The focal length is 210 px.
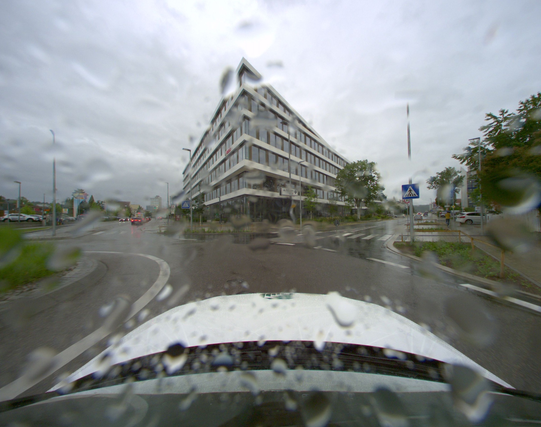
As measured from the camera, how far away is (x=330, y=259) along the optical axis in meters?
7.16

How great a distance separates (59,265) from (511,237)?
63.5 feet

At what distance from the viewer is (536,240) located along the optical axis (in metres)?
9.87

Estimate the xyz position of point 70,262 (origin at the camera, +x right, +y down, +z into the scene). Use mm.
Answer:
(-4844, 1180, 5113)

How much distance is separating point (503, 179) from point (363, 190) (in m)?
33.6

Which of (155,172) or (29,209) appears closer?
(155,172)

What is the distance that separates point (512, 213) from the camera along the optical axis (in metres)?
12.9

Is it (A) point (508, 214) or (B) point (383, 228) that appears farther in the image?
(A) point (508, 214)

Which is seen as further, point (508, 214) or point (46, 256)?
point (508, 214)

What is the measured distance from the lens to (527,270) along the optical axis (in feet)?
17.0

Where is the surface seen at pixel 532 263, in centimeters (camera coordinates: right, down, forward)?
(748, 141, 581)

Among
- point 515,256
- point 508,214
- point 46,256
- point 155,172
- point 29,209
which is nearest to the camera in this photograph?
point 46,256

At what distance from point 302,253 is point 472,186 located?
26.7 ft

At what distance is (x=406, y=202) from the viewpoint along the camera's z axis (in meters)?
19.7

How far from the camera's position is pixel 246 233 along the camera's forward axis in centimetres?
1923

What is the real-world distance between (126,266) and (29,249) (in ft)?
7.07

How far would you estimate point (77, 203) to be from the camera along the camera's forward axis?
6070cm

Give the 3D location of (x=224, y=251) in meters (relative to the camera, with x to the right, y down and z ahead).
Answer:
(-2.03, 1.63, 9.16)

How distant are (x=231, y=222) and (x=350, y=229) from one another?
93.1 ft

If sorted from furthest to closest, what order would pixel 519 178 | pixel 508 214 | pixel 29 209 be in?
pixel 29 209 → pixel 508 214 → pixel 519 178

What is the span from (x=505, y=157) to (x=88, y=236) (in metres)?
29.5

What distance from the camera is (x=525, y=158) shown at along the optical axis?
9.74 meters

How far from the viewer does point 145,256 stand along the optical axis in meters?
8.02
